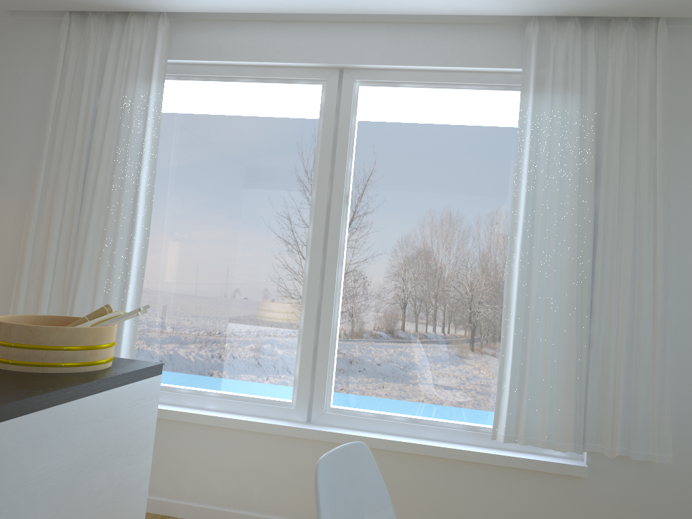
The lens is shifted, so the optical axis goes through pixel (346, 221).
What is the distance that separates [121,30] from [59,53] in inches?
15.0

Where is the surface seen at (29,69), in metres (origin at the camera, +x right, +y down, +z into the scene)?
(-1.89, -0.91, 3.57)

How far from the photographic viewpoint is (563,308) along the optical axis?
2.82m

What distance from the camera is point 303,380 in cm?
315

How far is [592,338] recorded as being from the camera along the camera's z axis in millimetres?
2794

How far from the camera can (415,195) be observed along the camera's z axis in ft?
10.5

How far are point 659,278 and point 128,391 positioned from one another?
2.34 m

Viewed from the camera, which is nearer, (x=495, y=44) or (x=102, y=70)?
(x=495, y=44)

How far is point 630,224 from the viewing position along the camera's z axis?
2.83 m

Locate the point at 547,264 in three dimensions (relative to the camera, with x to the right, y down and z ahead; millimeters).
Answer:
(966, 205, 2865)

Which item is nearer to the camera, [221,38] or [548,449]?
[548,449]

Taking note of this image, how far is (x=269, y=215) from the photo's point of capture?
3.32m

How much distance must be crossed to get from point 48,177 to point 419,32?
2.23m

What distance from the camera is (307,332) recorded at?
317 centimetres

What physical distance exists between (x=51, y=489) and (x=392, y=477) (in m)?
1.81

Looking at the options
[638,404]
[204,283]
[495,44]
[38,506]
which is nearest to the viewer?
[38,506]

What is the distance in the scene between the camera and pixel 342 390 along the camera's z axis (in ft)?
10.3

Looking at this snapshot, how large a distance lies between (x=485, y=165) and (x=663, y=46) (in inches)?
39.8

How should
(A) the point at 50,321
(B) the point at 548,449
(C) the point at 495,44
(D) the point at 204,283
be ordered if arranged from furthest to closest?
(D) the point at 204,283 → (C) the point at 495,44 → (B) the point at 548,449 → (A) the point at 50,321

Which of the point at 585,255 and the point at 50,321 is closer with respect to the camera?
the point at 50,321

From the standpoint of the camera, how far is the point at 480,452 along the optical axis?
286 centimetres

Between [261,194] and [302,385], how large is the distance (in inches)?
41.6

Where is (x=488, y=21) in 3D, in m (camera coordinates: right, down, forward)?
(0.74, -1.05, 3.13)
